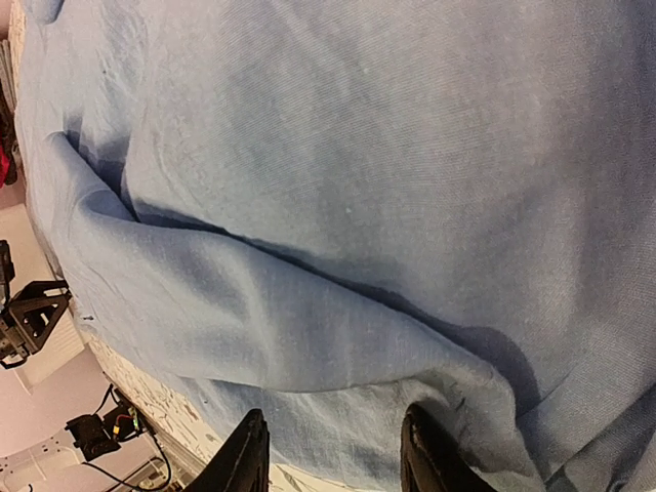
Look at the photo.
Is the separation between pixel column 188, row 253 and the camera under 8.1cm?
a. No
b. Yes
a
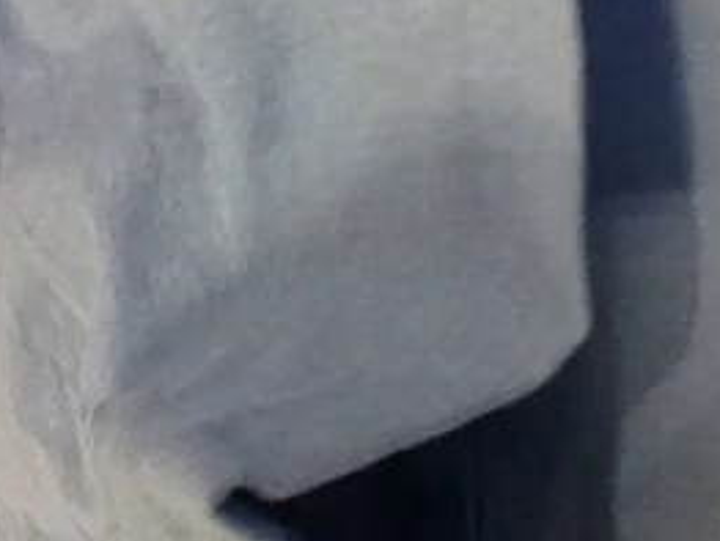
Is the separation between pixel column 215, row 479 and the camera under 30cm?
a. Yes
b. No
a
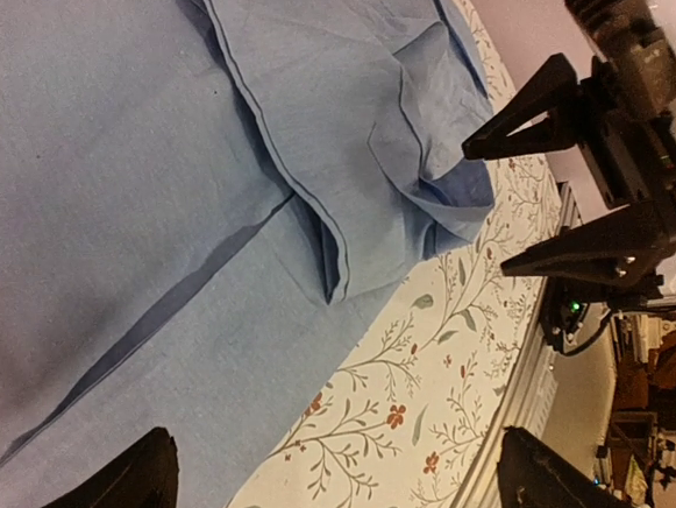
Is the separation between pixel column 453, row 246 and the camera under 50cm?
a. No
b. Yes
b
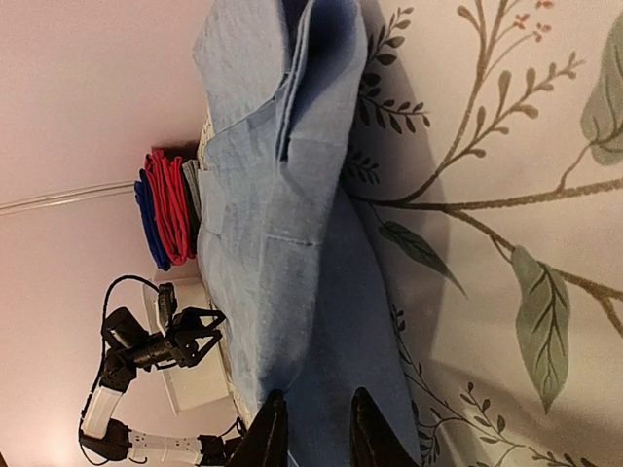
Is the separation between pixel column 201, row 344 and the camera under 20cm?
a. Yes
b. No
b
